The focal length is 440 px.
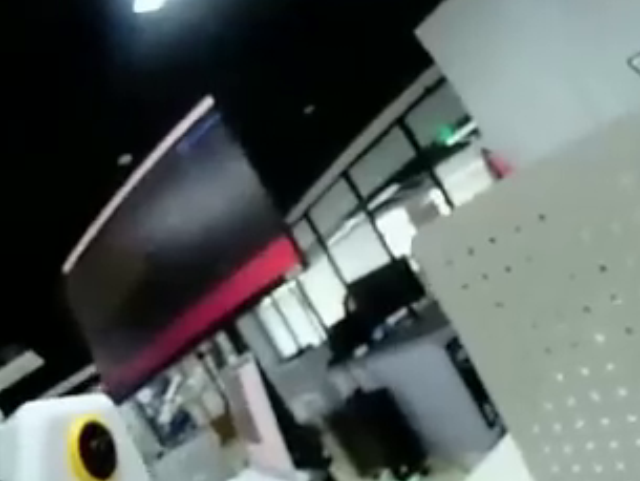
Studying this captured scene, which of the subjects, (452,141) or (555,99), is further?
(452,141)

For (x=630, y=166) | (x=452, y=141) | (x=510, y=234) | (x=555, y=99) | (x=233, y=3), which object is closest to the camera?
(x=630, y=166)

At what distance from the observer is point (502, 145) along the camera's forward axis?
106.01 inches

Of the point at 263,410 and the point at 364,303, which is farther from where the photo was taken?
the point at 364,303

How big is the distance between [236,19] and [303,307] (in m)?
4.052

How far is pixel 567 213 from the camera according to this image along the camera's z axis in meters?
0.277

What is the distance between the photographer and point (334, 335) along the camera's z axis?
292.9 cm

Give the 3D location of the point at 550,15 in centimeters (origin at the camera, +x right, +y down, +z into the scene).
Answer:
(130.7, -148.5, 225.1)

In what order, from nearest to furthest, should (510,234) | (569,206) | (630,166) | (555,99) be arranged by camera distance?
1. (630,166)
2. (569,206)
3. (510,234)
4. (555,99)

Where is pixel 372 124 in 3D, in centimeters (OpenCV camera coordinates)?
(48.8, -117.5, 437.7)

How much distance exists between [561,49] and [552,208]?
8.603 ft

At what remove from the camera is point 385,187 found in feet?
15.057

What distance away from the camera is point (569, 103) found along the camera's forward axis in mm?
2308

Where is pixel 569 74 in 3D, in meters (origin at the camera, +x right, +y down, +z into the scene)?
(1.422, -1.091, 2.269)

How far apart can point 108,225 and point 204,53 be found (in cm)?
199.2

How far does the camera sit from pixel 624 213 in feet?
0.795

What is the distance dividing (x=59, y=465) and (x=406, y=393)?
8.516ft

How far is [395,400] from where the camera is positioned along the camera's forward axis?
8.319 ft

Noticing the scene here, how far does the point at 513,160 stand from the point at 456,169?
1.181 m

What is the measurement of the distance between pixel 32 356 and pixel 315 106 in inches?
173.80

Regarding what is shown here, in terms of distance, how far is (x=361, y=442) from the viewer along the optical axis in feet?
8.107

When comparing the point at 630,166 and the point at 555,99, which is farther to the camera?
the point at 555,99

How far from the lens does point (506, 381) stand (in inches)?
14.43
